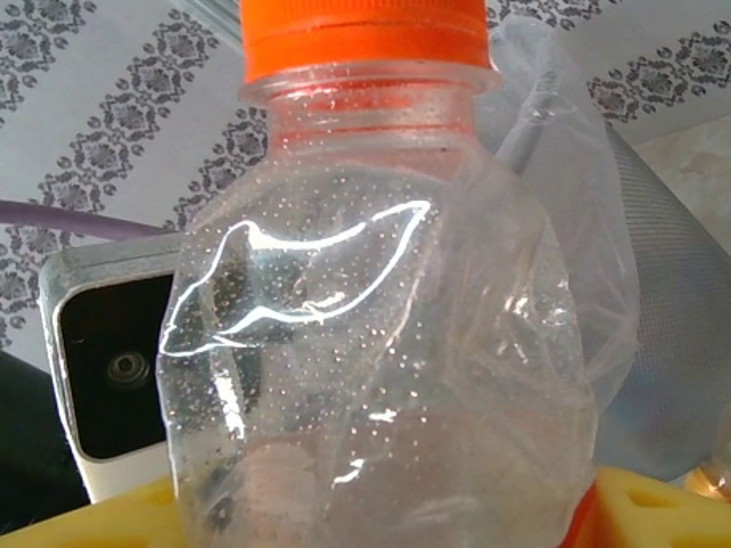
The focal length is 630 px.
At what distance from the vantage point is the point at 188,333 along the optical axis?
68mm

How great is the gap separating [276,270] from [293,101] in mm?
19

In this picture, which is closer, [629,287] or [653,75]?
[629,287]

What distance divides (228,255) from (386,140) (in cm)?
2.1

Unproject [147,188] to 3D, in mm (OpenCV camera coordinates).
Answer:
(-267, -105, 785)

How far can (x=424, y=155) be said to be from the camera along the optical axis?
6.9cm

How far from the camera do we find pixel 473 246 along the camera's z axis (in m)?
0.066

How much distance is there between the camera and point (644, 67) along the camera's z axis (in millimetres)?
600

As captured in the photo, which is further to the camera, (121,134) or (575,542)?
(121,134)

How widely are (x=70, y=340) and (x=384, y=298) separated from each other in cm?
8.7

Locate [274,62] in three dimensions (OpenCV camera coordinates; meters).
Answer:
(-0.010, -0.023, 0.069)

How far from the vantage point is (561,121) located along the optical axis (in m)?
0.301

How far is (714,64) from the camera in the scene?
1.826 ft

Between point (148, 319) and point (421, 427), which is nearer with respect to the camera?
point (421, 427)

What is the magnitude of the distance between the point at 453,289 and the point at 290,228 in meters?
0.018

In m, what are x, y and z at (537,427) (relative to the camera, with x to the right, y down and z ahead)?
(0.018, 0.016, 0.065)

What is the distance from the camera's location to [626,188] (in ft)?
1.161

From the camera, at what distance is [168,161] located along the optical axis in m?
0.799

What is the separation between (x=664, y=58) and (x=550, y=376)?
61.5 centimetres

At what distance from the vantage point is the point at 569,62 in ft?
1.094

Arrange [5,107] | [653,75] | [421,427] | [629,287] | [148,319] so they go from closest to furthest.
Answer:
1. [421,427]
2. [148,319]
3. [629,287]
4. [653,75]
5. [5,107]

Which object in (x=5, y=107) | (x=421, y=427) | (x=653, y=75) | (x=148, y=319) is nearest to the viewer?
(x=421, y=427)
